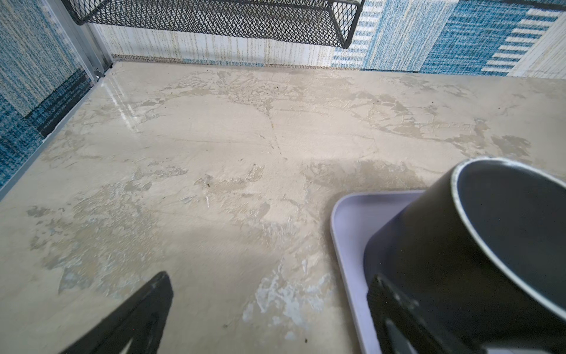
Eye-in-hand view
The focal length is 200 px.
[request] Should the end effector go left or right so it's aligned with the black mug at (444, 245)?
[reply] Compared with the jaws, the black mug at (444, 245) is off to the right.
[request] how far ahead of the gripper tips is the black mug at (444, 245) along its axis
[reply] The approach depth from the fingertips to the black mug at (444, 245) is about 0.4 inches.
